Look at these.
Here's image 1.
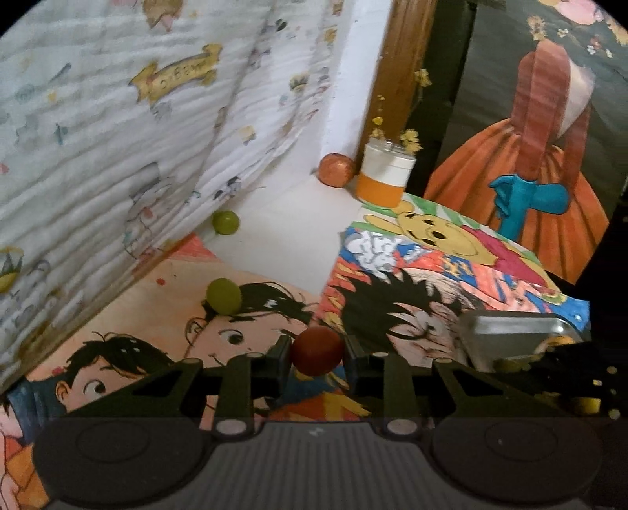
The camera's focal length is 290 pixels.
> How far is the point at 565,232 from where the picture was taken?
60.3 centimeters
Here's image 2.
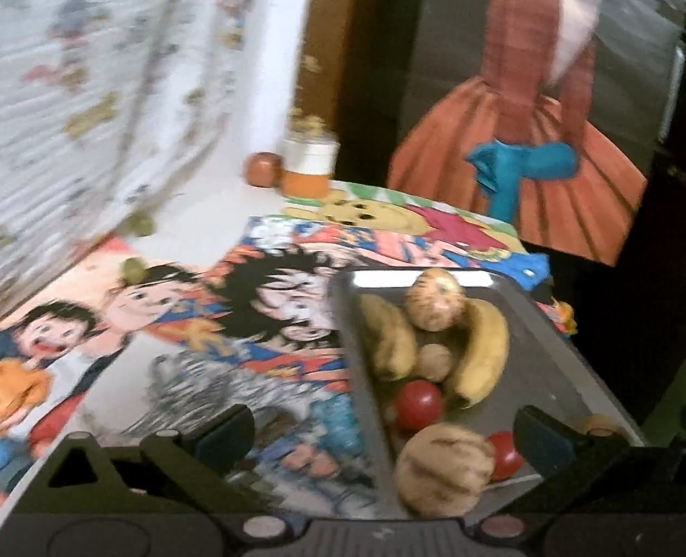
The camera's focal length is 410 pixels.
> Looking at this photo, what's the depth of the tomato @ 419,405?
23.8 centimeters
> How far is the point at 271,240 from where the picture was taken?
48.1 centimeters
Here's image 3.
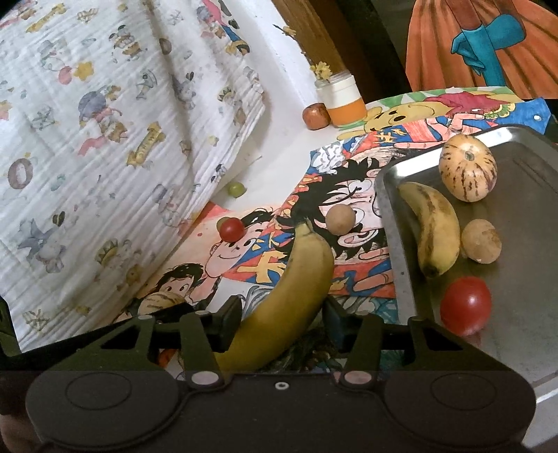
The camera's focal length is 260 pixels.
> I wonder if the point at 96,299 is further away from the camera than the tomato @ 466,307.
yes
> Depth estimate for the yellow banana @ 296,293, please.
13.7 centimeters
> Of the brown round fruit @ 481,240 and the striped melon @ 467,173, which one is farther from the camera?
the striped melon
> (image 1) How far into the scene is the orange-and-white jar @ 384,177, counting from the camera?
42.6 centimeters
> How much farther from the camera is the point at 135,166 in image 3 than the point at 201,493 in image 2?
21.2 centimeters
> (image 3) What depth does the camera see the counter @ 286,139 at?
53.8 centimeters
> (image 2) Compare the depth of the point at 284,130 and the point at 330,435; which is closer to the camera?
the point at 330,435
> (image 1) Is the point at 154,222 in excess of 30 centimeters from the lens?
no
